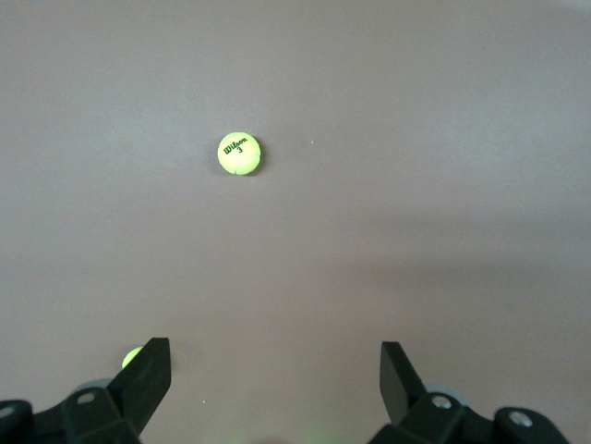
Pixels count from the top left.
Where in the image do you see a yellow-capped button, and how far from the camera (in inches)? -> No yellow-capped button in view
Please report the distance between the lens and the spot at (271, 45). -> 23 in
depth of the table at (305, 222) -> 25 in
